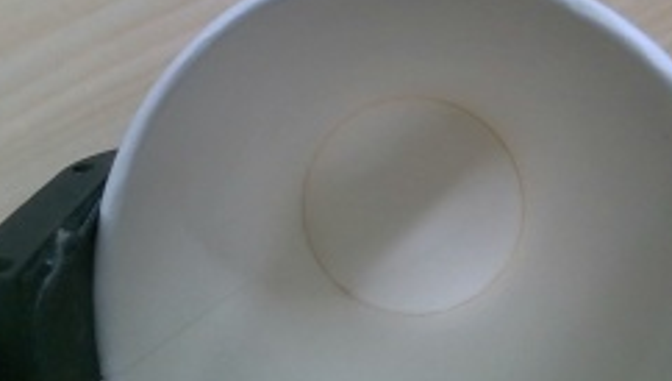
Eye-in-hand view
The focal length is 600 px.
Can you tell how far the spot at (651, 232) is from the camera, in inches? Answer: 3 in
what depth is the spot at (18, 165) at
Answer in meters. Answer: 0.18 m
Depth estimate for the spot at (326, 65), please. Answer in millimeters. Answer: 86 mm
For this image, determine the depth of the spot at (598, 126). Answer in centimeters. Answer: 8 cm
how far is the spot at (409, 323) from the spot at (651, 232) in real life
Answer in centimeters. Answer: 4 cm
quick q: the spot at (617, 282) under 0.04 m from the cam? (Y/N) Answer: N
